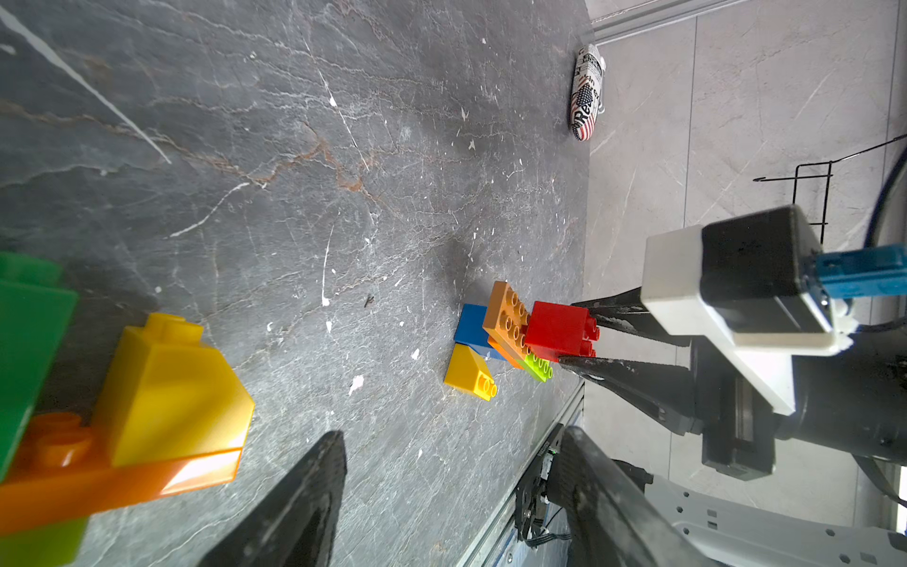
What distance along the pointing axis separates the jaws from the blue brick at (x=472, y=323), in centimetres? 15.4cm
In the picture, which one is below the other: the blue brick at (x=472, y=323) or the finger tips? The finger tips
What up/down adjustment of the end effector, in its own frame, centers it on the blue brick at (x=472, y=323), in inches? 2.6in down
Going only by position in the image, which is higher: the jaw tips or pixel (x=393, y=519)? The jaw tips
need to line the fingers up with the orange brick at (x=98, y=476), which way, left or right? Left
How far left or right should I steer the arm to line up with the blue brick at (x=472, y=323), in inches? 0.7in right
